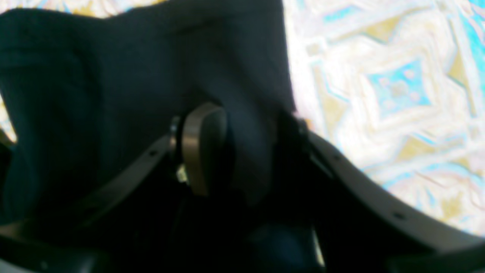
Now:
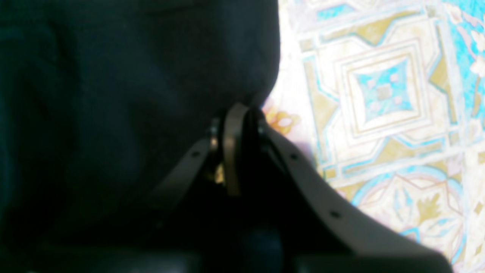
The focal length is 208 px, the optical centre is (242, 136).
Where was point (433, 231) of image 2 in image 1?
hidden
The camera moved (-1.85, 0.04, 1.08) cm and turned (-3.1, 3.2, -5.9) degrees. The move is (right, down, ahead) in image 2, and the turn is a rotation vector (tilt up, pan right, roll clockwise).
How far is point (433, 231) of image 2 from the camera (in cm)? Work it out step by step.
In image 1: hidden, so can't triangulate
Depth by eye ≈ 13.9 cm
